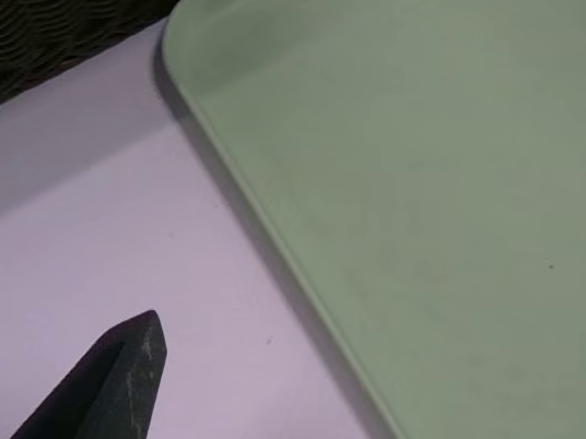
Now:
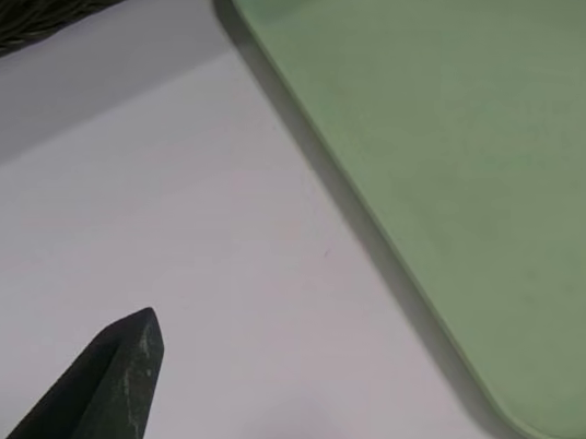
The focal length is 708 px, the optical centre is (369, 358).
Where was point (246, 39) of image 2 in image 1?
[185, 113]
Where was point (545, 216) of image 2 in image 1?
[491, 297]
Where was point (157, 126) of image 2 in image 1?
[95, 208]
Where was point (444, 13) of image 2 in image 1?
[389, 79]
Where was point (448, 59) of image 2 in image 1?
[393, 129]
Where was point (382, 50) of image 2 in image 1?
[324, 121]
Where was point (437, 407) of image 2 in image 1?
out of view
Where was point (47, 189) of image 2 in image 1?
out of view
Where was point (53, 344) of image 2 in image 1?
out of view
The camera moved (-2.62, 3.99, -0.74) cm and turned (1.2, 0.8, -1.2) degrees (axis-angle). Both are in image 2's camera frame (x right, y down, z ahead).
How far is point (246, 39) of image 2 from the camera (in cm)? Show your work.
Match in image 1: (185, 113)
Lens distortion: small
With the camera's turn undone = (185, 113) rotated by (-1.2, -0.8, 1.2) degrees = (181, 125)
Parallax in y = 125 - 39 = 86 px
Pixels from centre = 125 - 358 = -233 px
Depth = (focal length * move down - pixels from centre * move ahead) / parallax = (708 * 3.99 - (-233) * (-0.74)) / 86 = (2824.92 - 172.42) / 86 = 2652.5 / 86 = 30.8 cm
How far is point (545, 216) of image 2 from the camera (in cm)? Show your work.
Match in image 1: (491, 297)
Lens distortion: small
With the camera's turn undone = (491, 297) rotated by (-1.2, -0.8, 1.2) degrees = (482, 314)
Parallax in y = 314 - 216 = 98 px
Pixels from centre = 314 - 358 = -44 px
Depth = (focal length * move down - pixels from centre * move ahead) / parallax = (708 * 3.99 - (-44) * (-0.74)) / 98 = (2824.92 - 32.56) / 98 = 2792.36 / 98 = 28.5 cm
